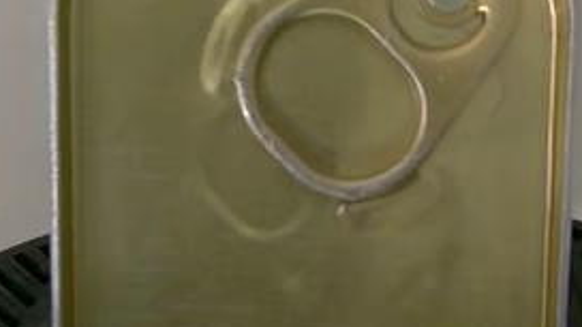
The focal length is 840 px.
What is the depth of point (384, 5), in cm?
9.3
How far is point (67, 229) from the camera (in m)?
0.09
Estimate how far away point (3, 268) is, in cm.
10.4
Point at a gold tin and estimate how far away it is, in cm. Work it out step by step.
Location: (311, 48)
Endpoints: (60, 274), (563, 274)
Size in the image = 563 − 60 = 503 px
Real size ≈ 5.6 cm
Depth = focal length × real size / size in the image = 840 × 5.6 / 503 = 9.4 cm
